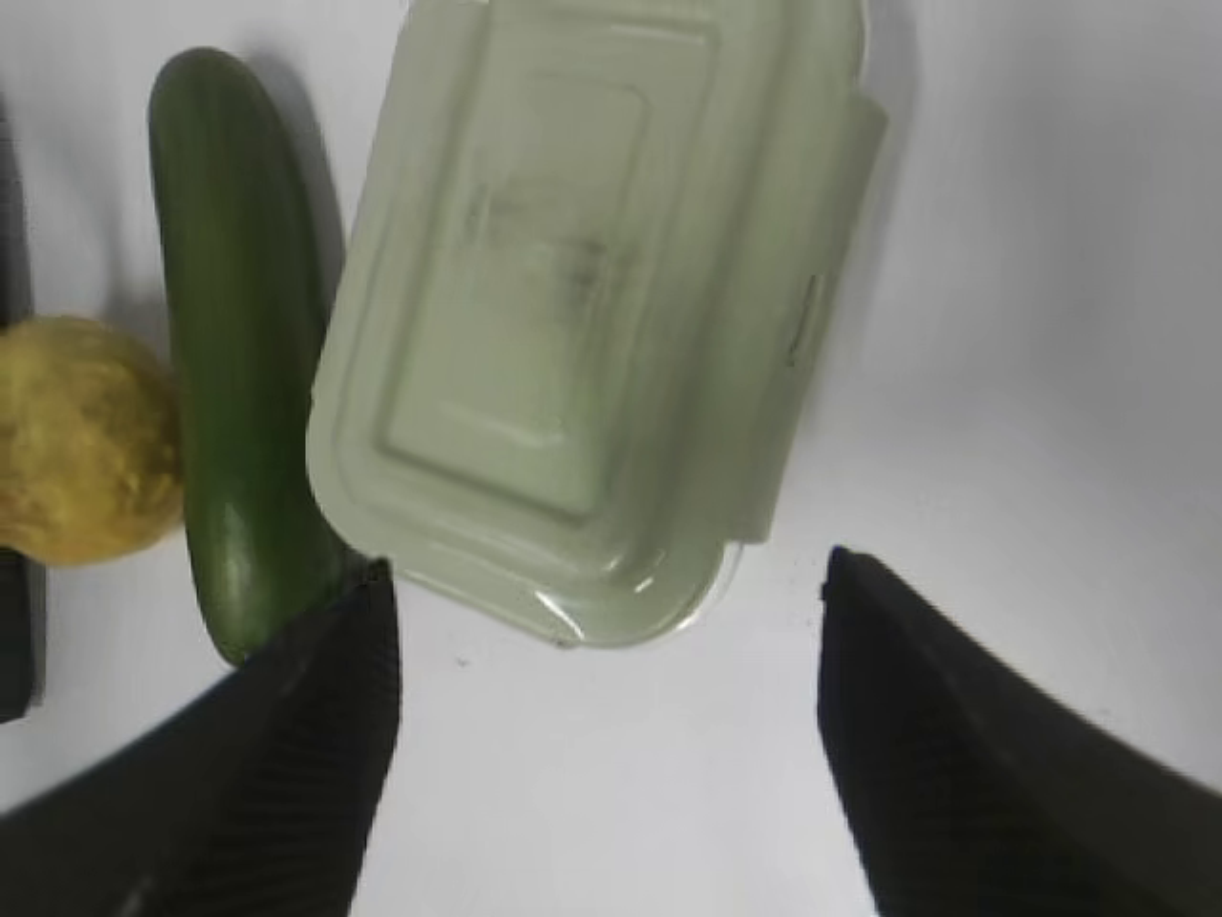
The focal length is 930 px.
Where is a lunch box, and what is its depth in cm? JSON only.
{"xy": [573, 289], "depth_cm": 19.0}
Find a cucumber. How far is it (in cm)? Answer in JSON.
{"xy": [237, 342], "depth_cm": 25.8}
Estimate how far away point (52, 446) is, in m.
0.260
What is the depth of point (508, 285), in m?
0.196
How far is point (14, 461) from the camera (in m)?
0.256
